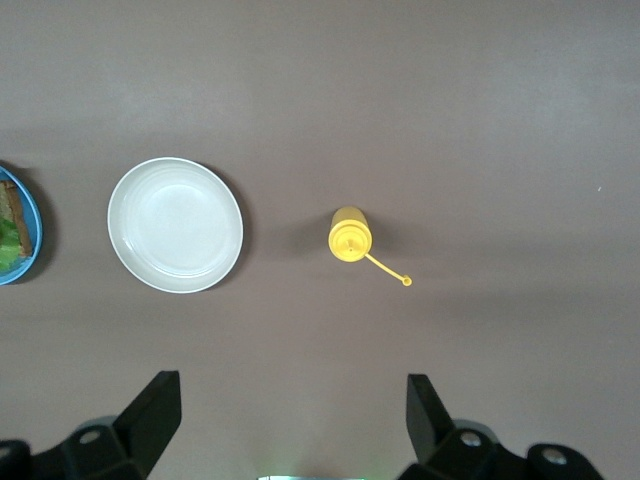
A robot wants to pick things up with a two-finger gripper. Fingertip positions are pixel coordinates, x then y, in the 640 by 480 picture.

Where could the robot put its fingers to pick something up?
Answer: [[319, 236], [380, 237]]

